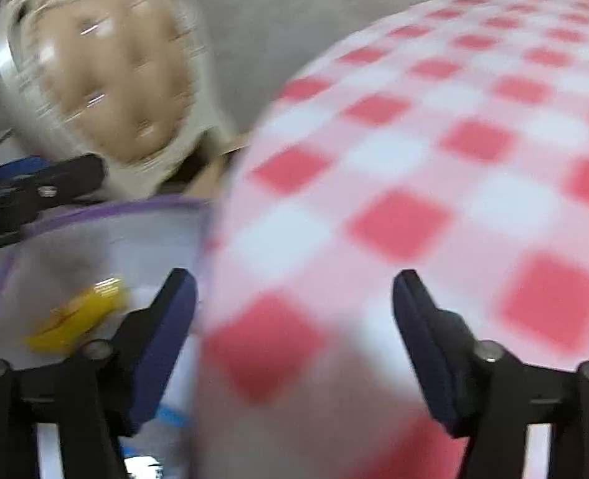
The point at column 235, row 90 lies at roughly 1.289 m from the camera.
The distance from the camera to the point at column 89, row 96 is 0.572 m.
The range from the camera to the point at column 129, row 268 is 0.396 m.
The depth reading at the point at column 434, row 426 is 0.146 m.
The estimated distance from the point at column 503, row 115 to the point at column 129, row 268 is 0.406 m.
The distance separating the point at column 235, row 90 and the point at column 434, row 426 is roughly 1.327 m.
